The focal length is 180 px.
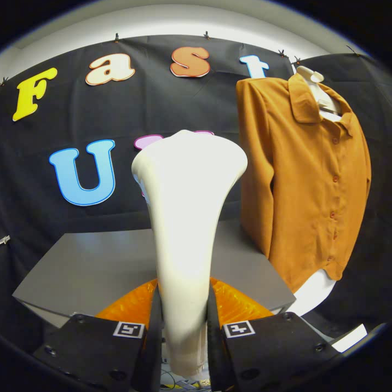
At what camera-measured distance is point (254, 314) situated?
0.075 m

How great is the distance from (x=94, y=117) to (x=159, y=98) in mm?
292

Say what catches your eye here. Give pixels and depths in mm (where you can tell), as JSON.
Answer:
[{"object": "grey desk", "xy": [94, 272], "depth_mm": 271}, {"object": "shirt", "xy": [308, 179], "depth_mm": 308}, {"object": "garment steamer", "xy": [187, 218], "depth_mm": 109}, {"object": "white hanger", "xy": [318, 92]}]

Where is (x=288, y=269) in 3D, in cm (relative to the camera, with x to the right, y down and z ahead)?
(21.5, 19.0, 33.7)

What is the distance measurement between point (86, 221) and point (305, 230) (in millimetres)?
843

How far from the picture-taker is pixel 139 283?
25.4 cm

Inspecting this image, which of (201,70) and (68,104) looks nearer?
(68,104)

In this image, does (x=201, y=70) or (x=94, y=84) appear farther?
(x=201, y=70)

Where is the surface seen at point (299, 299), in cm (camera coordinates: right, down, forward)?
(31.0, 33.8, 36.9)

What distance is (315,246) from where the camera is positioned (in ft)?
1.124

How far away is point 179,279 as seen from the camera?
3.89 inches

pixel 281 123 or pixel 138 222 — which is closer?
pixel 281 123

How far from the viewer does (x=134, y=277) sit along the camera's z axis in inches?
10.62

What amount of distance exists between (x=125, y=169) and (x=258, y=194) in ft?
1.927

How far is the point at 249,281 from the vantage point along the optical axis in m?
0.248

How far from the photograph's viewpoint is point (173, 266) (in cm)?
10.1

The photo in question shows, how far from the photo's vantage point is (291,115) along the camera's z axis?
0.279 metres
